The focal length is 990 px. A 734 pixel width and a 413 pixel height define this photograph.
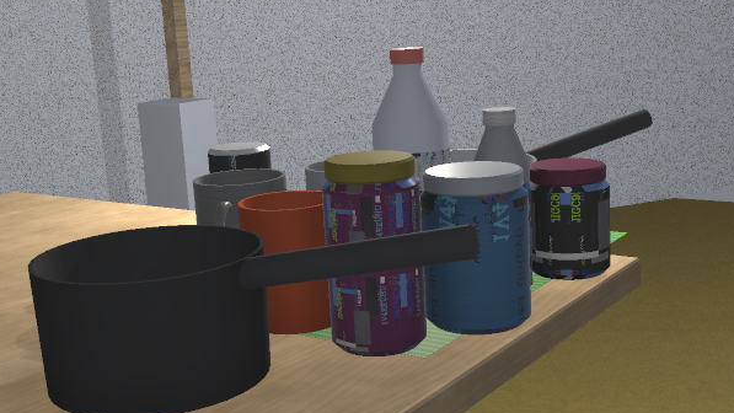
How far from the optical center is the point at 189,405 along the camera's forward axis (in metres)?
0.668

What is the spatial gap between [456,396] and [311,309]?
16.3 cm

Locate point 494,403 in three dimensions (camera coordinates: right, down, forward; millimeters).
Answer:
(364, 562, 2819)

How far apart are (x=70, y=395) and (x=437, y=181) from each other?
31.3cm

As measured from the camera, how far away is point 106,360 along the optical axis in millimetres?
654

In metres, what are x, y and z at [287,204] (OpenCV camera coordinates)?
(-0.071, -0.002, 0.872)

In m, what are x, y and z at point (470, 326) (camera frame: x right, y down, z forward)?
(0.081, 0.094, 0.779)

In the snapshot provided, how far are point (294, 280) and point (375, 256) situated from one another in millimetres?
67

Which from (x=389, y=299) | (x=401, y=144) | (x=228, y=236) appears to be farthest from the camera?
(x=401, y=144)

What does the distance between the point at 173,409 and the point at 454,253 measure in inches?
8.67

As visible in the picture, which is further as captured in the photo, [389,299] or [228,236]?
[228,236]

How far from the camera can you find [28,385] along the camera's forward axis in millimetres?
734

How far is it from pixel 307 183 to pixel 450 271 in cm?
22.3

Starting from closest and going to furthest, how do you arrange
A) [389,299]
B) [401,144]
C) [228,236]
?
[389,299], [228,236], [401,144]

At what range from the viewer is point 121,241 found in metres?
0.795

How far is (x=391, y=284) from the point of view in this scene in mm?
734

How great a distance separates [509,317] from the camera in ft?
2.564

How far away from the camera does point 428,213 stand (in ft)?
2.565

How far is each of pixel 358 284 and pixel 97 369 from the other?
19.7cm

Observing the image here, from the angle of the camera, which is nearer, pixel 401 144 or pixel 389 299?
pixel 389 299

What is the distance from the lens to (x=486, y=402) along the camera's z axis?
2.831 m

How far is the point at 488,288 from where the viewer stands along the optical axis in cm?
77.1
